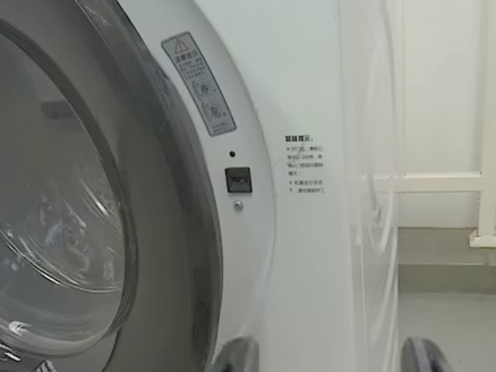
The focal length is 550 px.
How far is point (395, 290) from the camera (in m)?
0.84
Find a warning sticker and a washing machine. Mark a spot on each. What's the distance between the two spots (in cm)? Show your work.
Warning sticker: pixel (180, 47), depth ≈ 43.6 cm
Washing machine: pixel (65, 41), depth ≈ 38.0 cm
Gap across the image ≈ 7.0 cm
Depth gap = 43.6 - 38.0 = 5.6 cm
Total distance = √(gap across the image² + depth gap²) = √(7.0² + 5.6²) = 9.0 cm
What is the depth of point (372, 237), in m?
0.57
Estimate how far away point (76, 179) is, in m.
0.55
